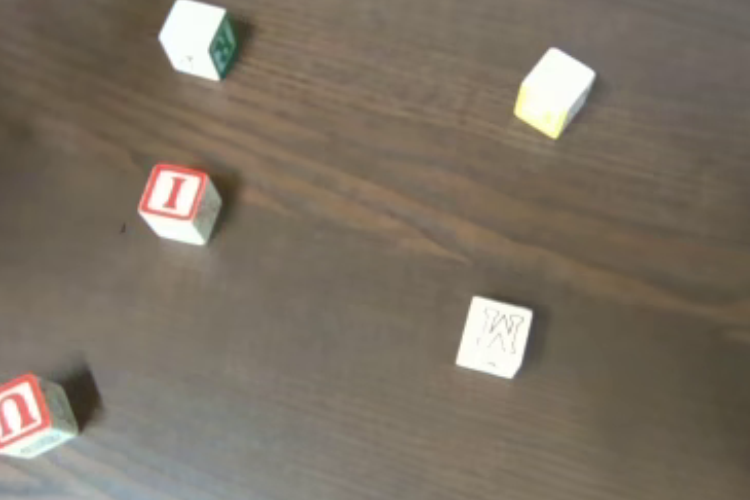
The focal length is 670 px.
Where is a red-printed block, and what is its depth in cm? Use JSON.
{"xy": [27, 416], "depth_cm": 32.0}
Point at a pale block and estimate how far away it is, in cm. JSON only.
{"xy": [498, 326], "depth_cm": 32.5}
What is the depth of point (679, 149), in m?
0.382
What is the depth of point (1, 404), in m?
0.322
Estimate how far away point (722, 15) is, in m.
0.406
